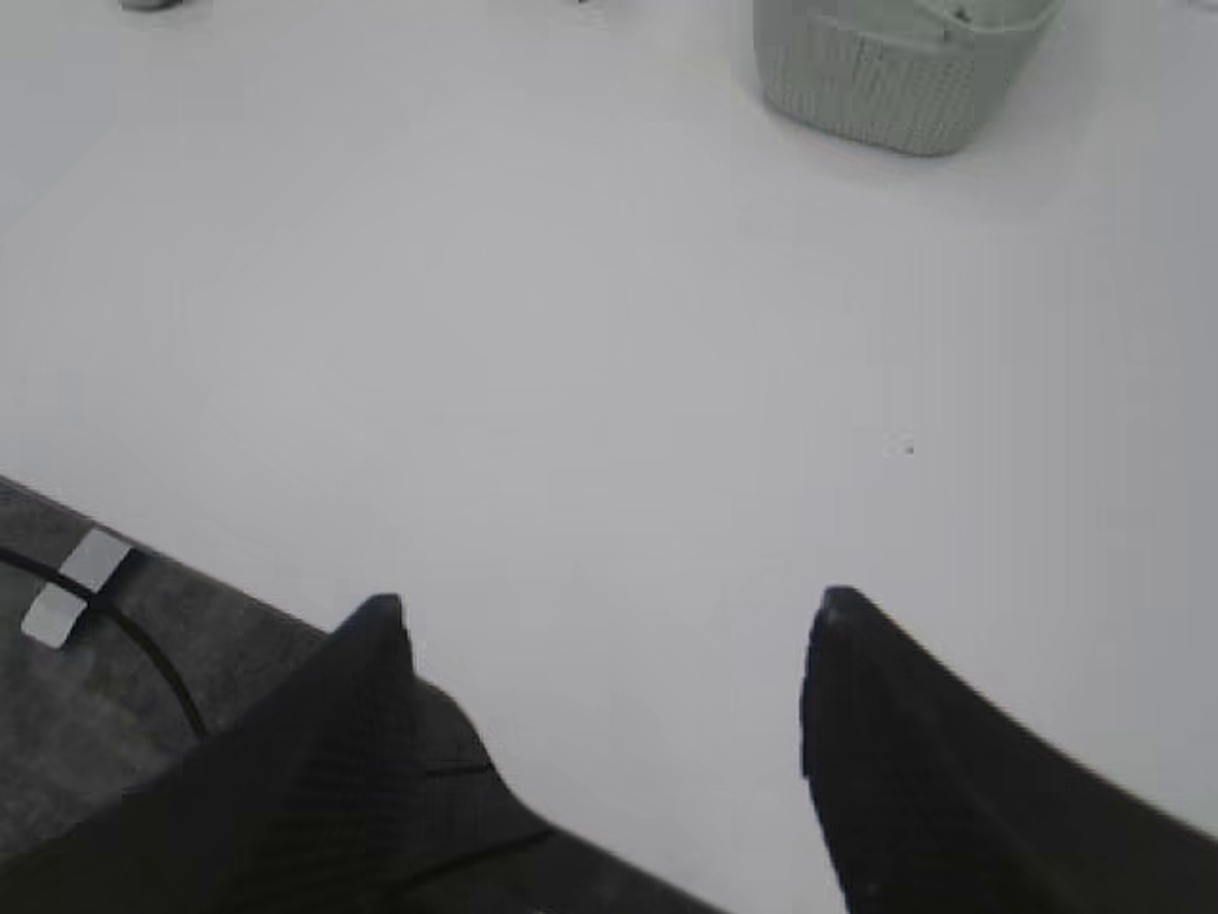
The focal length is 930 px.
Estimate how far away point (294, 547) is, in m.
0.392
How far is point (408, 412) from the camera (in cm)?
42.6
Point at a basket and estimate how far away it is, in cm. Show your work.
Position in the image: (899, 75)
Edges: (762, 78), (1013, 78)
Apparent size = 1013 − 762 = 251 px
True size ≈ 12.6 cm
Depth = focal length × true size / apparent size = 930 × 12.6 / 251 = 46.7 cm
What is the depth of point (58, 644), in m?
1.072
